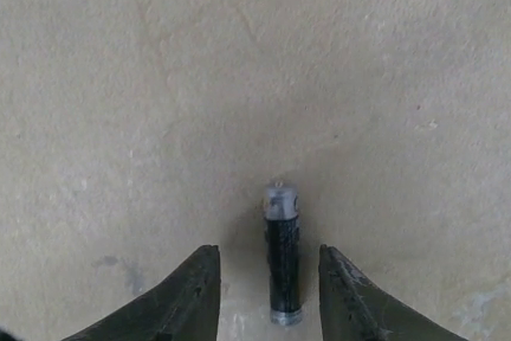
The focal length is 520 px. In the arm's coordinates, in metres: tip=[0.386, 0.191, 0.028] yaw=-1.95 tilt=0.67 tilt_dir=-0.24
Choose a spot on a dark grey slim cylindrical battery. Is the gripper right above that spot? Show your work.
Dark grey slim cylindrical battery: pixel (282, 194)
Where the gripper would land: (271, 254)
Error right in the picture ≈ 0.003 m
Error up in the picture ≈ 0.019 m
Picture right, in the arm's axes = (cos(yaw), sin(yaw)) = (cos(-1.95), sin(-1.95)) = (-0.370, -0.929)
Picture up, in the arm's axes = (-sin(yaw), cos(yaw)) = (0.929, -0.370)
Move = error right · picture right + error up · picture up = 0.003 · (-0.370, -0.929) + 0.019 · (0.929, -0.370) = (0.017, -0.010) m
Target = tip + move = (0.386, 0.191) + (0.017, -0.010) = (0.403, 0.181) m
Length of the move = √(0.017² + (-0.010)²) = 0.01972 m
Lined up (within 0.02 m)? 0.01972 < 0.02, so yes
